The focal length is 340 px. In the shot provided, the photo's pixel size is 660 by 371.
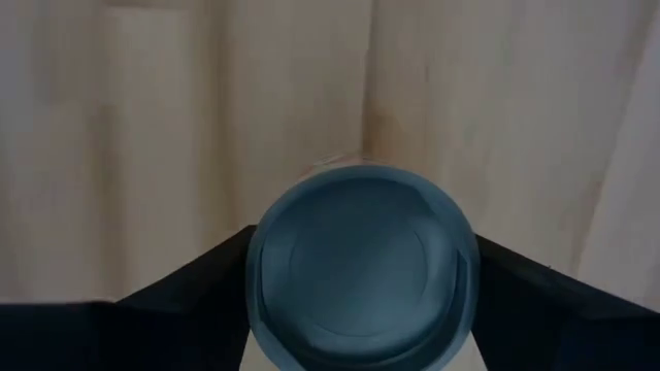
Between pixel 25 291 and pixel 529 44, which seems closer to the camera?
pixel 529 44

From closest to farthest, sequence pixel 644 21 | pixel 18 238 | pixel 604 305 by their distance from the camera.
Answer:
1. pixel 604 305
2. pixel 644 21
3. pixel 18 238

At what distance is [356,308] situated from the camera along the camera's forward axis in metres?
0.094

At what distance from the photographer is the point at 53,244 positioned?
19.1 cm

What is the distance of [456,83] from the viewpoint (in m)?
0.170

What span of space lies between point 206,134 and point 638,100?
22.8cm

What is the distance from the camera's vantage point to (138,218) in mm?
187

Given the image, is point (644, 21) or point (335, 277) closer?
point (335, 277)

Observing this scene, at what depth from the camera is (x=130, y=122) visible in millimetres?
174

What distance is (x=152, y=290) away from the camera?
64mm

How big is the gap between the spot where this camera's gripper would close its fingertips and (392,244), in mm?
18

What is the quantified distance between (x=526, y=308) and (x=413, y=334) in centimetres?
3.4

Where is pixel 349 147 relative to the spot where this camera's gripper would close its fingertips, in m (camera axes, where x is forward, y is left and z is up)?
(0.069, 0.001, 0.041)

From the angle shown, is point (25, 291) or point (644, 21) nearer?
point (644, 21)

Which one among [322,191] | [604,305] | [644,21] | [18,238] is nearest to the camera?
[604,305]

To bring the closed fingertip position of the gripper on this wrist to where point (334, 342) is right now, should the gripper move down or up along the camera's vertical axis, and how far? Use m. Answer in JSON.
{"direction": "down", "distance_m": 0.024}

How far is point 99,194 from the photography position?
0.602 ft

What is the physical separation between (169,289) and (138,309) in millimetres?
11

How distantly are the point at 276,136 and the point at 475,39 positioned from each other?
0.112 m

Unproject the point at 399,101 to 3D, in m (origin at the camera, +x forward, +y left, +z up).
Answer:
(0.172, -0.035, 0.045)

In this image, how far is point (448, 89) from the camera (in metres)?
0.171

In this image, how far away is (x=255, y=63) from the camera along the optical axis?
0.548 feet

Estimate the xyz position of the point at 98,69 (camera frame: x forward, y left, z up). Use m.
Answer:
(0.167, 0.118, 0.060)

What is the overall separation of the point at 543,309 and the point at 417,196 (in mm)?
39

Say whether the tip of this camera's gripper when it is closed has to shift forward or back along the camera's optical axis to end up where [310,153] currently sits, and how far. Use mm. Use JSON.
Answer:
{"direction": "forward", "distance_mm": 69}

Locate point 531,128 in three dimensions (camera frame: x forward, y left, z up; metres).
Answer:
(0.177, -0.106, 0.032)

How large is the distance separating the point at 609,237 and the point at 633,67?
0.309 feet
